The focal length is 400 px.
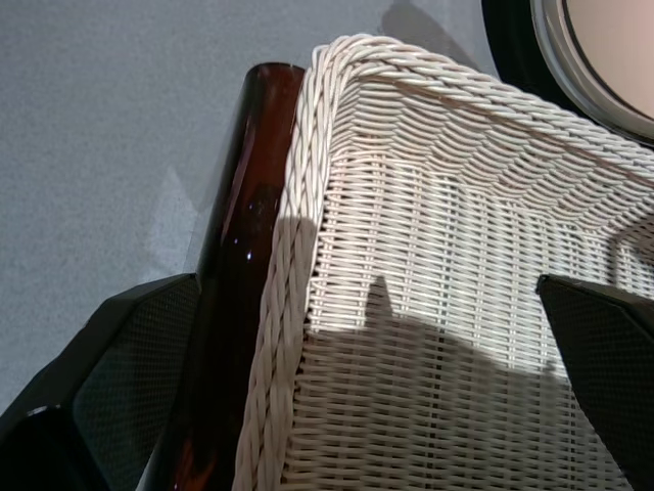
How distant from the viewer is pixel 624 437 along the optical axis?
74mm

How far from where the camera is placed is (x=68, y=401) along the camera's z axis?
0.060 metres

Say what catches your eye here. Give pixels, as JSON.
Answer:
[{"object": "glossy dark brown bar", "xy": [235, 256]}]

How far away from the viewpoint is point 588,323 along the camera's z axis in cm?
8.2

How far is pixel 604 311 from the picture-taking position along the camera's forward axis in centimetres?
7.8

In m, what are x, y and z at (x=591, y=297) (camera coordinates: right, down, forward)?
(0.056, 0.010, 0.082)

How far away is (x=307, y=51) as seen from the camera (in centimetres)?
57.1

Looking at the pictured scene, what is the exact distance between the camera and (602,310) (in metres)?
0.079

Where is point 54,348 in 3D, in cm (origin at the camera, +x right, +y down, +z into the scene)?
(-30.6, 11.4, 45.0)

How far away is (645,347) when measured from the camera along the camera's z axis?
70 millimetres

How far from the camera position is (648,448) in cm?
7.0
